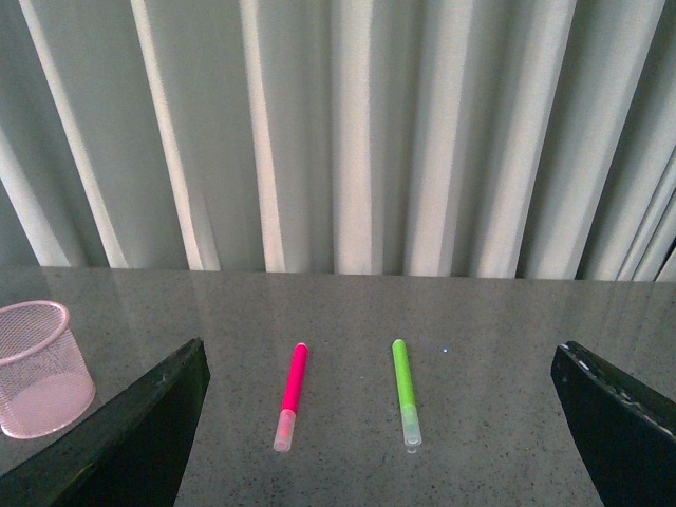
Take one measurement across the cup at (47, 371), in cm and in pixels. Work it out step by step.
Real size: about 12.6 cm
Edge pixels: (47, 301), (47, 434)
Apparent size = 434 - 301 = 133 px
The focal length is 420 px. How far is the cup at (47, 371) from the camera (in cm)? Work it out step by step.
Distance from the camera = focal length * real size / apparent size = 420 * 12.6 / 133 = 39.8 cm
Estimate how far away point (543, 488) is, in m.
0.347
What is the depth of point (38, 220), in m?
0.638
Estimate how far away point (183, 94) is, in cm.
53.5
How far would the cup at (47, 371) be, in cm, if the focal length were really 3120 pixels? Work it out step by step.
Distance from the camera = focal length * real size / apparent size = 3120 * 12.6 / 133 = 295.6 cm
